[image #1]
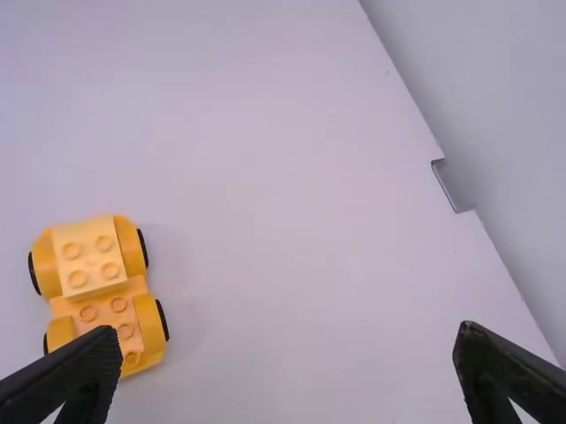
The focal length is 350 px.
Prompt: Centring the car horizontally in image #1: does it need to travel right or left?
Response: Right

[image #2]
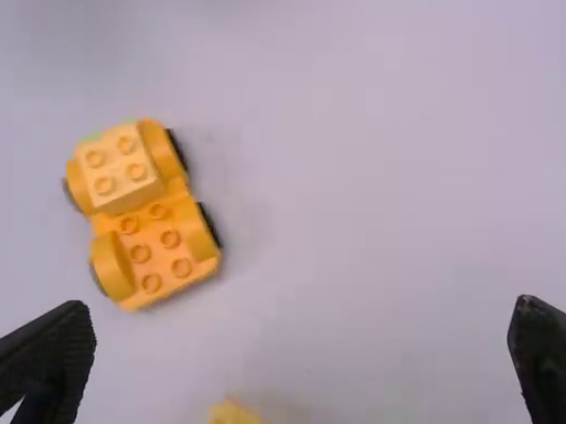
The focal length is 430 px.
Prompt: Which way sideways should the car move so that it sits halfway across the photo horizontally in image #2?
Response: Right

